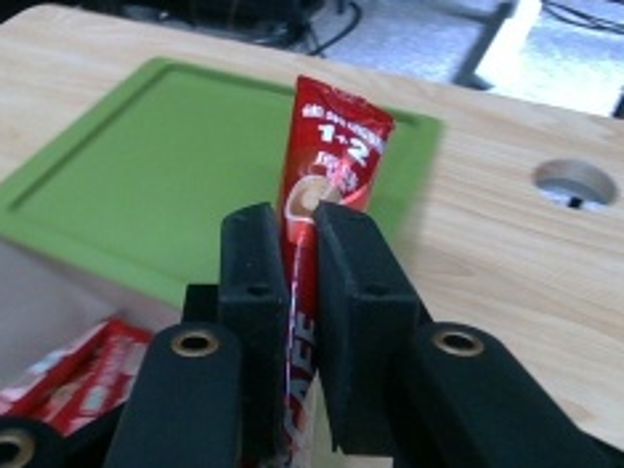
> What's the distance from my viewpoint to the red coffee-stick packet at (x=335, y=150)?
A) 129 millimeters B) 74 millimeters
A) 129 millimeters
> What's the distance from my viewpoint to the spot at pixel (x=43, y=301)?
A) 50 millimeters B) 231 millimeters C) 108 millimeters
B) 231 millimeters
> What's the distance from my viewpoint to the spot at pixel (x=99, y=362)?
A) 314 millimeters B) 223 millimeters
B) 223 millimeters
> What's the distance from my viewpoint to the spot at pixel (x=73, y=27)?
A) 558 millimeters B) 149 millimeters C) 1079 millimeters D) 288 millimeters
A) 558 millimeters
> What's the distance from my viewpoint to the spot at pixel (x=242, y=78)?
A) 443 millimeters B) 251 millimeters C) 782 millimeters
B) 251 millimeters
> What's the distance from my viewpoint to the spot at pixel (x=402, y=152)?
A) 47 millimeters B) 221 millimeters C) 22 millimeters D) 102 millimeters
B) 221 millimeters
